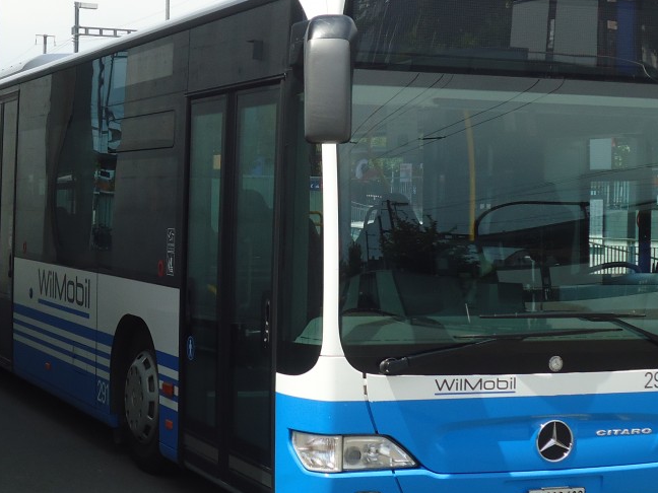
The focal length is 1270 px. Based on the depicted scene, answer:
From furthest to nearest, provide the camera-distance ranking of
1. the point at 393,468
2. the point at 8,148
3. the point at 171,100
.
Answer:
the point at 8,148 → the point at 171,100 → the point at 393,468

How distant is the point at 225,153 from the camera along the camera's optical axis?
7.14 m

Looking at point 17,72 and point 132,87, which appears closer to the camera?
point 132,87

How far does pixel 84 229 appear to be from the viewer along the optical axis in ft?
31.8

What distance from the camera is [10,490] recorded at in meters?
8.05

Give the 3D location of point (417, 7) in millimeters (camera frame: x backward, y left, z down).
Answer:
(-6302, -438, -1181)

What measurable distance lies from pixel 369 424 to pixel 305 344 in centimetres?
49

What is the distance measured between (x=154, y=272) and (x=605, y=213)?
9.86ft

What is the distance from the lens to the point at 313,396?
238 inches

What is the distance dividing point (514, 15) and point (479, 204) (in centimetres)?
101

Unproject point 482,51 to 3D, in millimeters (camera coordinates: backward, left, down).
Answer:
(-6404, -768, -979)

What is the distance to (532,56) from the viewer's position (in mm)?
6496

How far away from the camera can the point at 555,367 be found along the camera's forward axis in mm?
6366

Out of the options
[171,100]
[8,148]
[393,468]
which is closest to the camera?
[393,468]

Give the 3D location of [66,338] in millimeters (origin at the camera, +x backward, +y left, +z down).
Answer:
(-10086, 2097, 735)

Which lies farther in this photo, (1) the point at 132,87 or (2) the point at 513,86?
(1) the point at 132,87

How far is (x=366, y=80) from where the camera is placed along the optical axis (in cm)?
617

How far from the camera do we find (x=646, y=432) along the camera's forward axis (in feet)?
21.8

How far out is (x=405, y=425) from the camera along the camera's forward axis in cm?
614

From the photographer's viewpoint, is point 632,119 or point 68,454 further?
point 68,454

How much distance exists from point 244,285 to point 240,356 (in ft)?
1.27

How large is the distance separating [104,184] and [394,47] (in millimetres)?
3622

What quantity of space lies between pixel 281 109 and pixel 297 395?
1427 mm
